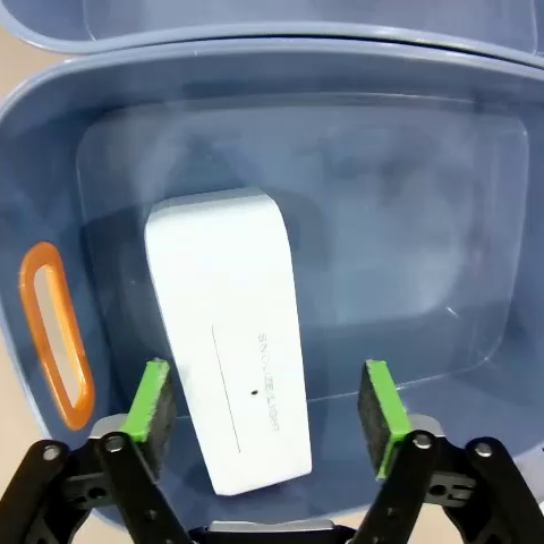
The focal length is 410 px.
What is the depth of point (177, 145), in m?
0.192
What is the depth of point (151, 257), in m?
0.133
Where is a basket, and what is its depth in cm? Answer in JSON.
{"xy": [22, 170], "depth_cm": 12.8}
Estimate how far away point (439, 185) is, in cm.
21.1
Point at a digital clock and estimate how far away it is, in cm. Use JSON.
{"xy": [226, 339], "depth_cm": 14.2}
